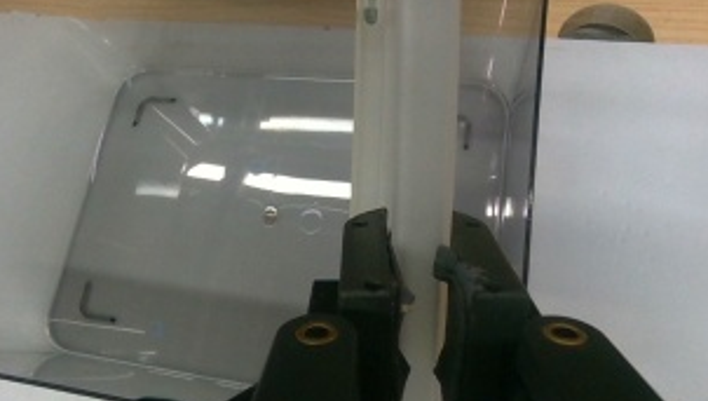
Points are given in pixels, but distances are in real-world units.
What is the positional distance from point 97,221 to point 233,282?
90mm

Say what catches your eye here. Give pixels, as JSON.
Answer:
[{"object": "lid", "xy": [404, 99]}]

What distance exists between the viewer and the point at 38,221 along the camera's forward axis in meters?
0.259

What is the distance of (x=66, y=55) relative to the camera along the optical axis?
0.268 m

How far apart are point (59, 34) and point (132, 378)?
0.577ft

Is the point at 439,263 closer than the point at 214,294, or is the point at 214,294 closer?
the point at 439,263

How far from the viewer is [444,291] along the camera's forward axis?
9.0 cm

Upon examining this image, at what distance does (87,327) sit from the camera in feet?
0.857

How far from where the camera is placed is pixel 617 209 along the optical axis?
23.2 cm

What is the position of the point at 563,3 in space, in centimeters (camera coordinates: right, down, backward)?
(12.0, -11.2, -29.5)

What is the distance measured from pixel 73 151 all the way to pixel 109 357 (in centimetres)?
11.2

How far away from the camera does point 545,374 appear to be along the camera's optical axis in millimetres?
63

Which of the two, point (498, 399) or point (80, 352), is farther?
point (80, 352)

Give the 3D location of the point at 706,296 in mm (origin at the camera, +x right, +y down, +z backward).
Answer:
(152, 41, -214)

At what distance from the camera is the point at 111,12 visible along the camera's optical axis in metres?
0.268

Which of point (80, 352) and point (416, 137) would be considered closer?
point (416, 137)

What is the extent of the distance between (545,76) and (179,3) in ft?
0.628

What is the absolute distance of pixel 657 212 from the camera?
22.9 cm
